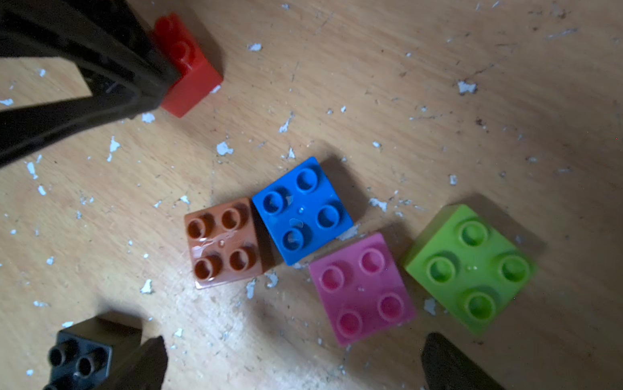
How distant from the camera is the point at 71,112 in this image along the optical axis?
3.33 inches

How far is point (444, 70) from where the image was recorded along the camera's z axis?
0.423 ft

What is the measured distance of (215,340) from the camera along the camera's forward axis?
12.8 centimetres

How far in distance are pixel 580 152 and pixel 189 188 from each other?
0.573 ft

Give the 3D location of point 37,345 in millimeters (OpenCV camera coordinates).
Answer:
(-155, 79, 138)

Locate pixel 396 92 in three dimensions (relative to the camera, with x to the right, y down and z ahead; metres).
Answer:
(0.039, -0.044, 0.130)

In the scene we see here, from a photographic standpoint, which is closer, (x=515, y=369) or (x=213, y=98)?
(x=515, y=369)

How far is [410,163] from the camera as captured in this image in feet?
0.41

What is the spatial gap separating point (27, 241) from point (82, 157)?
5.8 centimetres

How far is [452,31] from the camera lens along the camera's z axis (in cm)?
13.0

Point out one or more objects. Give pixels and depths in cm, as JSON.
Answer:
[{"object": "green square", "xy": [470, 268], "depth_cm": 10.2}, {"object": "blue square", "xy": [301, 211], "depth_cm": 11.0}, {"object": "black square", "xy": [76, 365], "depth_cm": 11.0}, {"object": "orange square", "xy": [222, 244], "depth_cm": 11.2}, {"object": "worktop", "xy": [481, 82], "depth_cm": 12.7}, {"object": "pink square", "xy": [360, 287], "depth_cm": 10.6}]

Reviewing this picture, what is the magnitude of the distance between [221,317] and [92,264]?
0.08 m

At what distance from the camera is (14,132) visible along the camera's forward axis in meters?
0.07

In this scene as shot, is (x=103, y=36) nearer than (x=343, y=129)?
Yes

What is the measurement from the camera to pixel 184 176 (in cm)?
13.8

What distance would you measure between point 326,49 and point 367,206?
7.5 cm

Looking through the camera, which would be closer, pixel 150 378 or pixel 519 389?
pixel 150 378

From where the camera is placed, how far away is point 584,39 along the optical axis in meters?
0.12
